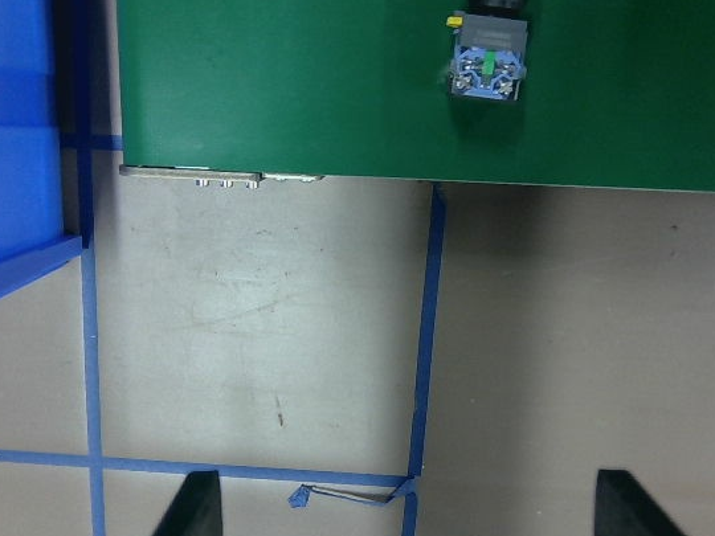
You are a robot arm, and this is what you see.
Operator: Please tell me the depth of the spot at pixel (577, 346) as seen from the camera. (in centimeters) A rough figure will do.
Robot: Around 43 cm.
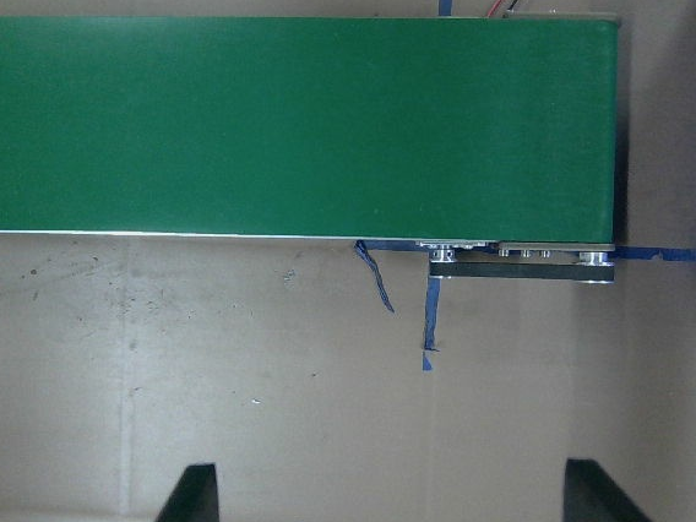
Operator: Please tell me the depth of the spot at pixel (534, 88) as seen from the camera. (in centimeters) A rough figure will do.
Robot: Around 39 cm.
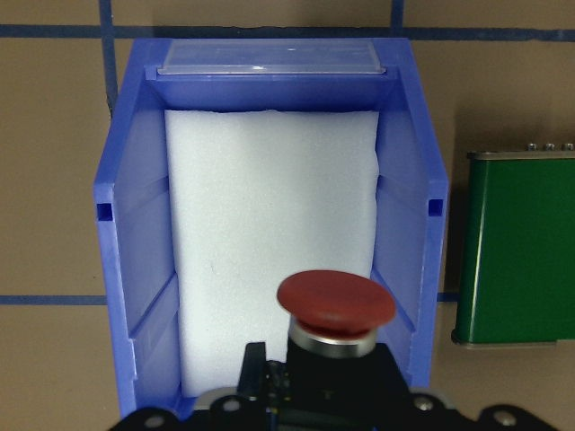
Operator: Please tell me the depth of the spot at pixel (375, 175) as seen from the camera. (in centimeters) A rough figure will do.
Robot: Around 34 cm.
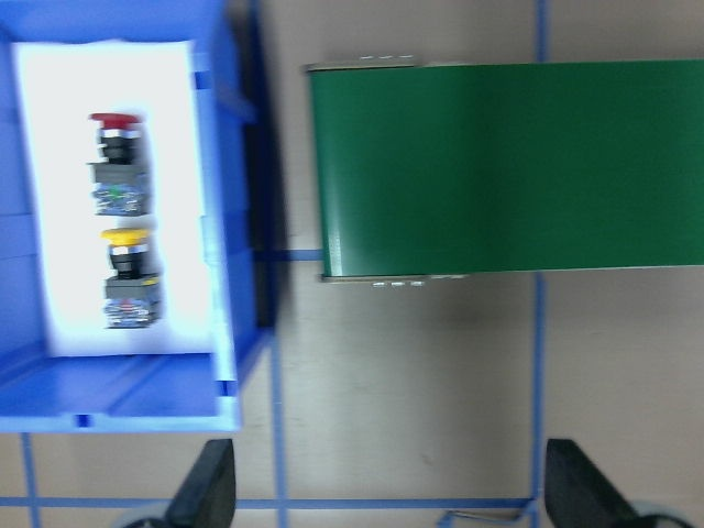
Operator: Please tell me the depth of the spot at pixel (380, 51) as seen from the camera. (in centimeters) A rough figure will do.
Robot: Around 43 cm.
